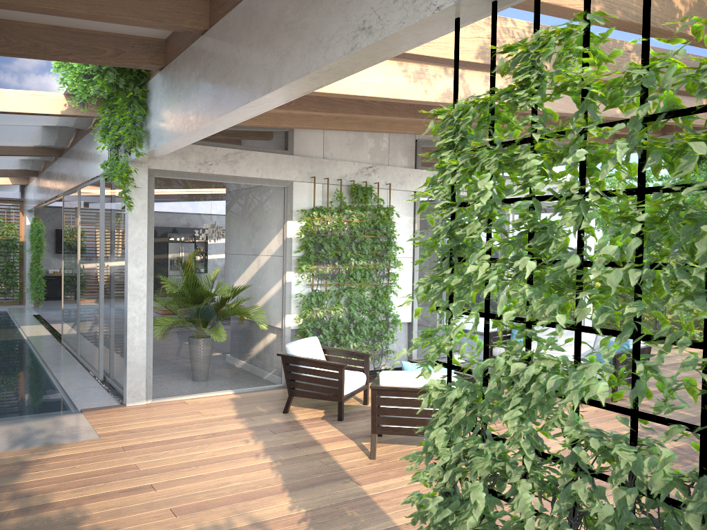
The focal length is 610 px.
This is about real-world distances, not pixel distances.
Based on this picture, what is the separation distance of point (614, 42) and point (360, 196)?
3.60 m

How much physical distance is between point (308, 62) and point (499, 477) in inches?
88.3

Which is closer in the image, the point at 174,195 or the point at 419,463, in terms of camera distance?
the point at 419,463

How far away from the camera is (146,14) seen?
4.35 m

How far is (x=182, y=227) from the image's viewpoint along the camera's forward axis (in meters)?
7.13

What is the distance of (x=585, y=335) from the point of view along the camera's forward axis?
331 inches

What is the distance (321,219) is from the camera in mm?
7932

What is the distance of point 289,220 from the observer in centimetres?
782

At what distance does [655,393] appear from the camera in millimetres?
7947

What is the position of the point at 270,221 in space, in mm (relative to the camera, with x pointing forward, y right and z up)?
(7726, -1050, 545)

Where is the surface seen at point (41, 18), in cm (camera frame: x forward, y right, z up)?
(494, -251, 198)

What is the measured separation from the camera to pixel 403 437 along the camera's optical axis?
586 cm

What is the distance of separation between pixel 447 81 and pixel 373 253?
284cm

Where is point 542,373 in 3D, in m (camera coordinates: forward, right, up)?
(1.97, 0.61, -0.35)

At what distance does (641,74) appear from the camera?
1711mm

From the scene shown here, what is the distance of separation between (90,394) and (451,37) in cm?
586

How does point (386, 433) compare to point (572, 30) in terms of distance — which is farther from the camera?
point (386, 433)

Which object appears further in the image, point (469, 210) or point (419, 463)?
point (419, 463)

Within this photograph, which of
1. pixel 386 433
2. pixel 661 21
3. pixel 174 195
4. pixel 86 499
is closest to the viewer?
pixel 661 21

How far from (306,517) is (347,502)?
0.37 meters

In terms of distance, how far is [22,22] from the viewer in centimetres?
497

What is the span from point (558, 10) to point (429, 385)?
2.46 meters

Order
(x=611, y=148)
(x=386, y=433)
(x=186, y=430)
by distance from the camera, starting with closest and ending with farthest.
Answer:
1. (x=611, y=148)
2. (x=386, y=433)
3. (x=186, y=430)
